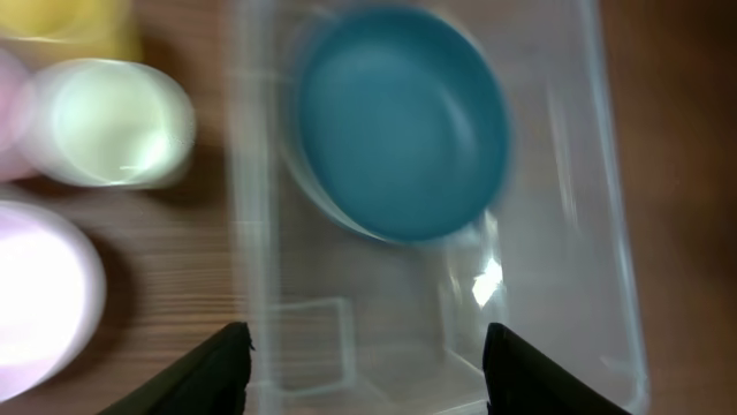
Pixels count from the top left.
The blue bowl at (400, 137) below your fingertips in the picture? no
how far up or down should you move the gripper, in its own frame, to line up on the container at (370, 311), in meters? down: 0.166
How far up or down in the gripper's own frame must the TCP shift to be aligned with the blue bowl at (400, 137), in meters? down: 0.024
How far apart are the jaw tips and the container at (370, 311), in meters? 0.258
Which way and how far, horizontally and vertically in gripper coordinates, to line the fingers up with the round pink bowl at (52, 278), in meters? left: 0.228 / down: 0.090
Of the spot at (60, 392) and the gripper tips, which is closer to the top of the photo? the gripper tips
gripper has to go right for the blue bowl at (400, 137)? yes
